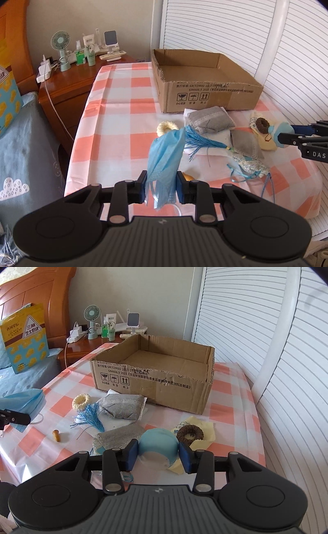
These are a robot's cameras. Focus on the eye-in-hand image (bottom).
Q: please estimate depth for the empty cardboard box seen at (155, 371)
Tell me briefly.
A: 0.267 m or so.
Q: What's the depth to the round blue soft toy seen at (157, 446)? Tell me briefly.
A: Maybe 0.117 m.
Q: How distant is the empty cardboard box seen at (155, 371) from the spot at pixel (206, 368)? Tell me briefly.
A: Around 0.238 m.
